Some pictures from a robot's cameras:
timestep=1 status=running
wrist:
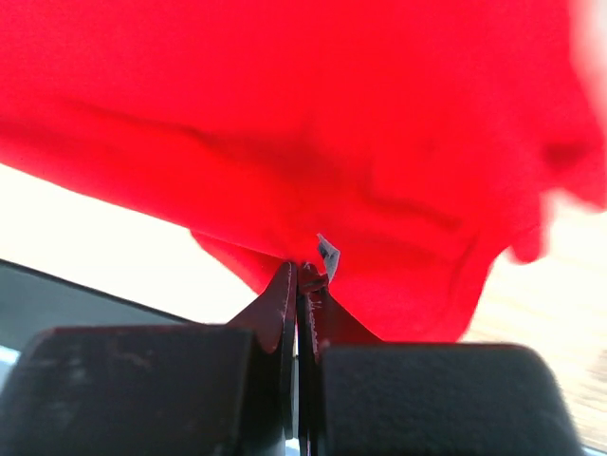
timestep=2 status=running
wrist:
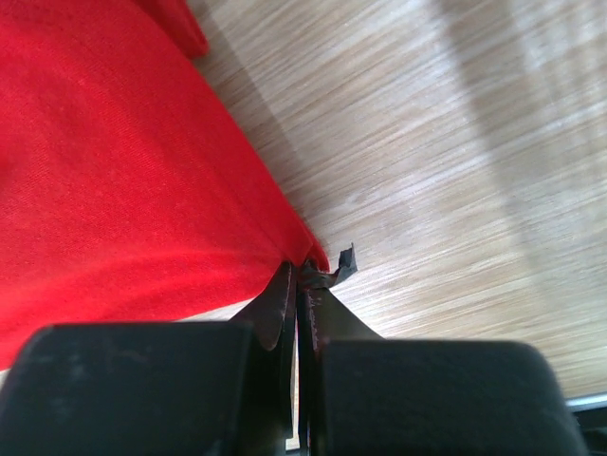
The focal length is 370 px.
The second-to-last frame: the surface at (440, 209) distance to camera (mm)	209
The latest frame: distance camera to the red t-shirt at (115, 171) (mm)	119
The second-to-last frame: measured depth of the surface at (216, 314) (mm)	282
